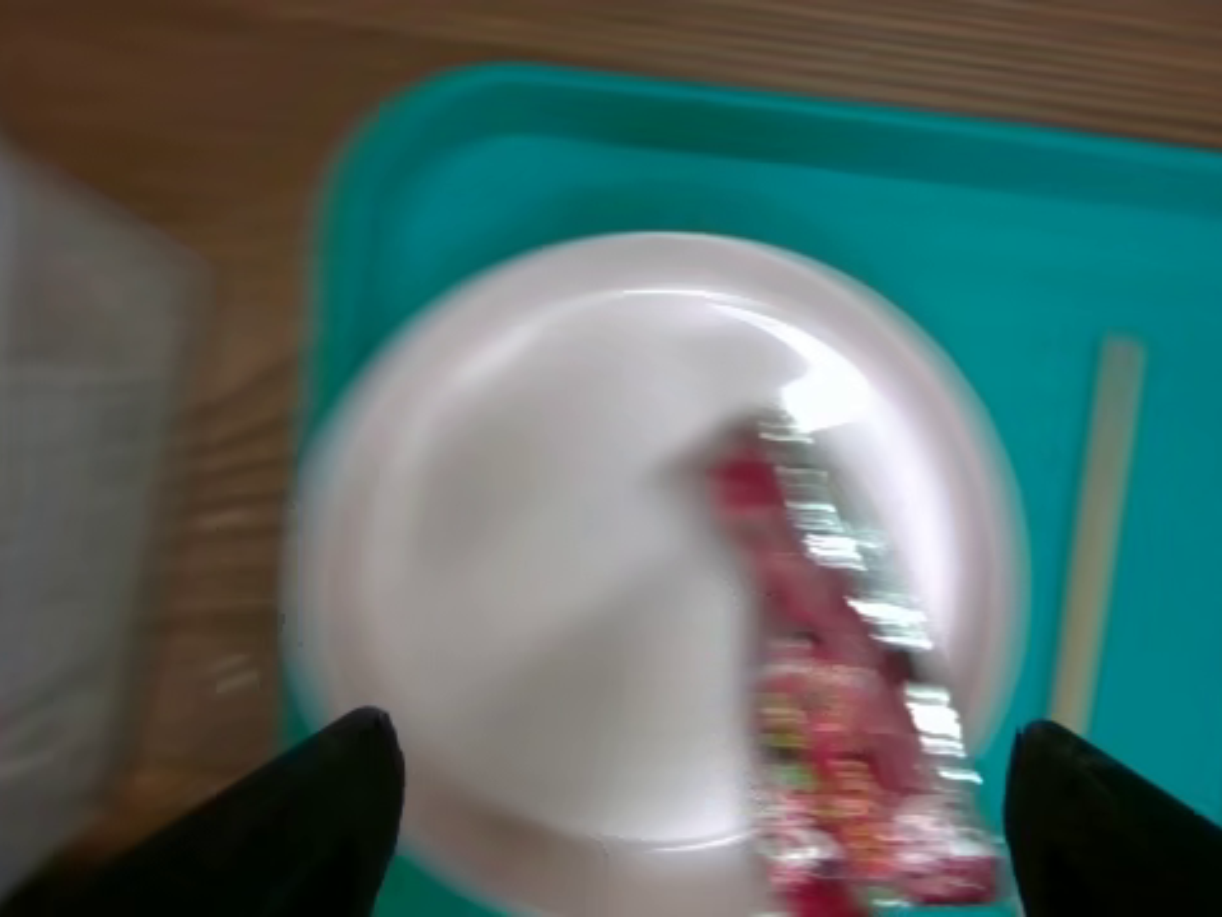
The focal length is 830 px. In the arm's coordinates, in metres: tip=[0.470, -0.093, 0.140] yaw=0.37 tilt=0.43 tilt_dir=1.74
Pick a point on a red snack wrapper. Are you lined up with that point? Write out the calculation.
Red snack wrapper: at (877, 841)
Spot straight below the gripper: (657, 559)
Error right in the picture ≈ 0.059 m
Error up in the picture ≈ -0.072 m
Picture right, in the arm's axes = (cos(yaw), sin(yaw)) = (cos(0.37), sin(0.37)) = (0.932, 0.362)
Picture up, in the arm's axes = (-sin(yaw), cos(yaw)) = (-0.362, 0.932)
Move = error right × picture right + error up × picture up = 0.059 × (0.932, 0.362) + (-0.072) × (-0.362, 0.932) = (0.081, -0.046) m
Goal = tip + move = (0.470, -0.093) + (0.081, -0.046) = (0.551, -0.139) m
Length of the move = √(0.081² + (-0.046)²) = 0.093 m
Lined up (within 0.02 m)? 0.093 ≥ 0.02, so no
